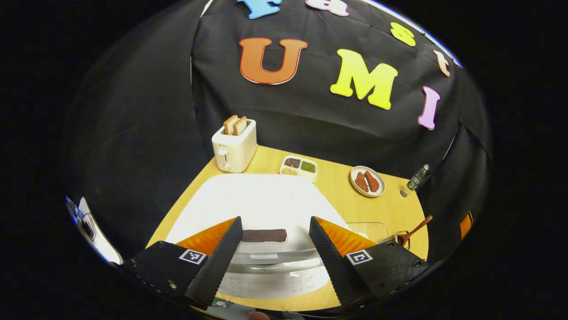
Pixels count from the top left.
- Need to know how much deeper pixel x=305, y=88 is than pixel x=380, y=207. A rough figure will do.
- ~11 centimeters.
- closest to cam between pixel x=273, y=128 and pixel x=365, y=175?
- Pixel x=365, y=175.
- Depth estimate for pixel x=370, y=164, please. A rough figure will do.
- ~74 centimeters.
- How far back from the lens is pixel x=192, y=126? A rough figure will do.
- ~66 centimeters.
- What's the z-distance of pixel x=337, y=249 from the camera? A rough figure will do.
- ~8 centimeters.
